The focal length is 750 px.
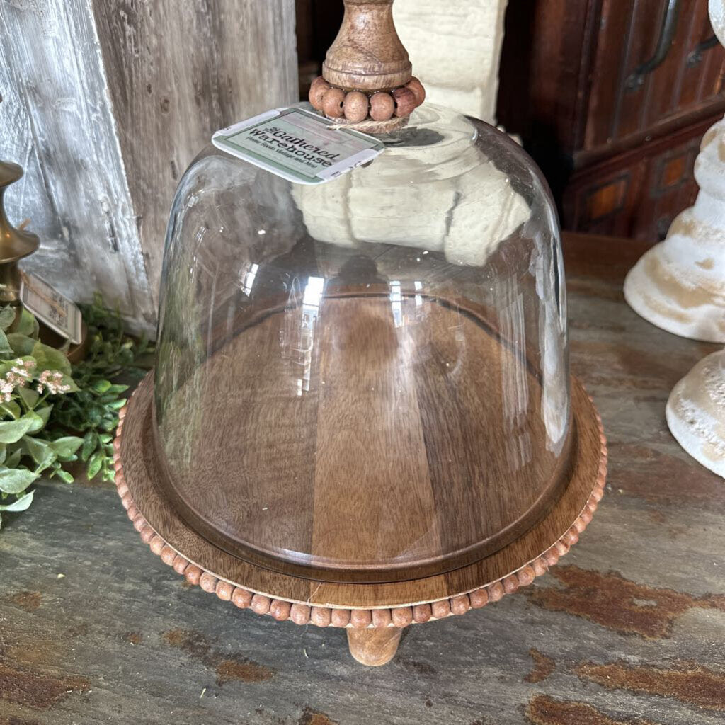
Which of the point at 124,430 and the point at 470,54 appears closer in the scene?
the point at 124,430

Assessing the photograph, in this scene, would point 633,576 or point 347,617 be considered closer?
point 347,617

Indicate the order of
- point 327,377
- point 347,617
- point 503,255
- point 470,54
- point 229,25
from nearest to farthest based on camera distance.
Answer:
point 347,617
point 503,255
point 327,377
point 229,25
point 470,54

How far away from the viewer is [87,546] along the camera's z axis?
82 cm

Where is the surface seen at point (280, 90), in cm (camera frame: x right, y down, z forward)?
(-12, -40, 112)

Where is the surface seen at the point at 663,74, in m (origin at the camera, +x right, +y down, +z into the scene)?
(0.56, -0.54, 1.40)

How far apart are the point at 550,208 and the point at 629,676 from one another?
44 cm

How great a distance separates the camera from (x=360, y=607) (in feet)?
1.79

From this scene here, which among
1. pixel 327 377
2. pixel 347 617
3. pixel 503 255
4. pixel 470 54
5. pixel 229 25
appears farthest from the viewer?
pixel 470 54

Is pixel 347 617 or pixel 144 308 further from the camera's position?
pixel 144 308

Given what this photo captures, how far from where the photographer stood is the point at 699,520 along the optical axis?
851 mm

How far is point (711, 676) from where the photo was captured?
70 cm

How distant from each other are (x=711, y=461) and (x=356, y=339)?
46 centimetres

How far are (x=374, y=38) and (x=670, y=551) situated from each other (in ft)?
2.00

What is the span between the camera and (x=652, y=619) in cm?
75

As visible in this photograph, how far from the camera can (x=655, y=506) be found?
0.87 m

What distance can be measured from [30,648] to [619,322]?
35.4 inches

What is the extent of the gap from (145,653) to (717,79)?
4.81ft

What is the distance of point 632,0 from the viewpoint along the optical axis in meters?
1.25

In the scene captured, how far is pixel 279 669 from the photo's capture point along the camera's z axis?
2.31ft

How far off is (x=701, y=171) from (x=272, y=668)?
84cm

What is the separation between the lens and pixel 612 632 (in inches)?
29.0

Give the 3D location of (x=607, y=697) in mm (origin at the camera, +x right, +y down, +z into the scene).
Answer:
(222, 303, 679)
